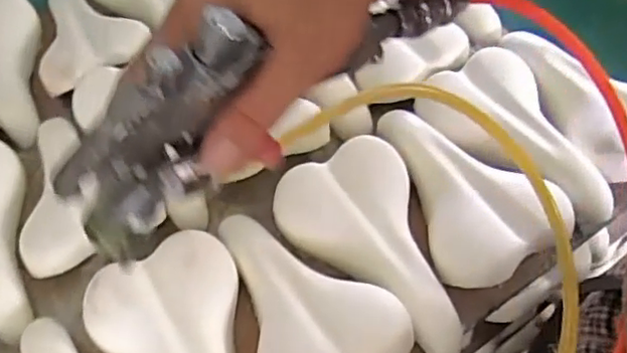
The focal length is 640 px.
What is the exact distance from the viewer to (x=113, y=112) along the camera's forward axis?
23.3 cm

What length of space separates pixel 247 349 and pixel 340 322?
0.116 meters

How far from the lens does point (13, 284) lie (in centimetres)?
67.5

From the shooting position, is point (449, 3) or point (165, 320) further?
point (165, 320)

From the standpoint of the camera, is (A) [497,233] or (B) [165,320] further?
(A) [497,233]

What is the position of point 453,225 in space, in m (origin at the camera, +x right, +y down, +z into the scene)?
(0.156, 0.055, 0.723)

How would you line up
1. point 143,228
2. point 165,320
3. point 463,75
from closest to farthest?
point 143,228 < point 165,320 < point 463,75

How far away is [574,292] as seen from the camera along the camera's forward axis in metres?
0.421

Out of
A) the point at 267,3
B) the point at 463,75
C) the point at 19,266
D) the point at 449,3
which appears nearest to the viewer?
the point at 267,3

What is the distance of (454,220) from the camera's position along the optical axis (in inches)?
28.56

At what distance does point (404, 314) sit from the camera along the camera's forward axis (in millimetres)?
648

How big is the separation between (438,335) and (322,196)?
18.8cm

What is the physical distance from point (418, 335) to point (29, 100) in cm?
59.7

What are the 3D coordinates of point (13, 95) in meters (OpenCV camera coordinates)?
(-0.408, -0.111, 0.850)

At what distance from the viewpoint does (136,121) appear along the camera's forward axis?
0.750 ft

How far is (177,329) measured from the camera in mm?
598

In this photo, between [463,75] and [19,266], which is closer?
[19,266]

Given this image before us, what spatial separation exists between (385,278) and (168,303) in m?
0.225

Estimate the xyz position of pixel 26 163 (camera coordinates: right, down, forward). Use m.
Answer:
(-0.379, -0.017, 0.826)

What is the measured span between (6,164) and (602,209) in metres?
0.695

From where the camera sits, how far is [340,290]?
2.130 feet

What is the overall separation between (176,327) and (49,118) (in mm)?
393

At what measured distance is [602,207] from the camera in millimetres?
742
